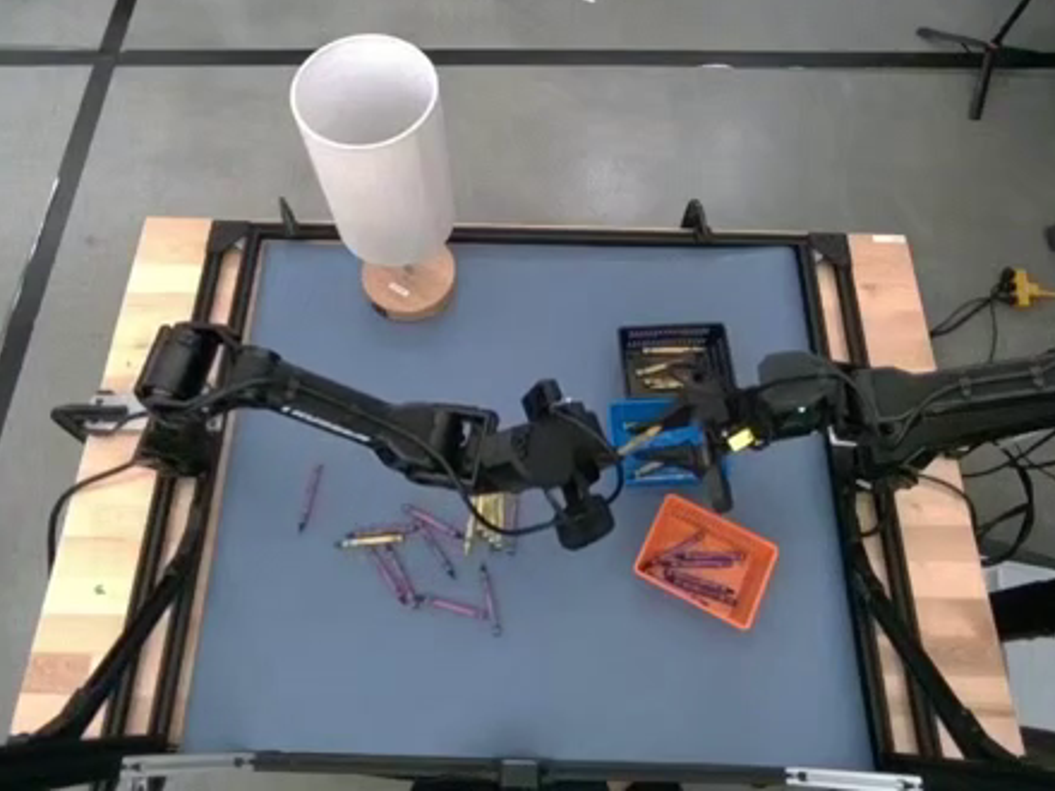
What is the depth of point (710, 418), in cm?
77.4
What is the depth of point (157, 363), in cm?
69.0
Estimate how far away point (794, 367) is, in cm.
74.5
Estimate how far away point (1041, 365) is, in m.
0.72
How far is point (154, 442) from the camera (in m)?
0.89
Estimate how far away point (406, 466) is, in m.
0.74
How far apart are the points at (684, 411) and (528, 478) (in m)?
0.25
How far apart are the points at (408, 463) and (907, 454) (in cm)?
57.5
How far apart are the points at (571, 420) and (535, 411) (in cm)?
8.7
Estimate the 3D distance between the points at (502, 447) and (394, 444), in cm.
10.5
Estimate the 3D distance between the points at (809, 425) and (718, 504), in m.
0.13
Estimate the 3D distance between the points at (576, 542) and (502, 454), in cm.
16.4
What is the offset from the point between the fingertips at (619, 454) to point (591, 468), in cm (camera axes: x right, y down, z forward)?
-4.0, 0.8, -6.2
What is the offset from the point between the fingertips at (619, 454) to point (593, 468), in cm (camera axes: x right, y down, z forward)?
-3.8, 0.8, -6.5
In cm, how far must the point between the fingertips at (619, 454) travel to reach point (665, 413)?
7.8
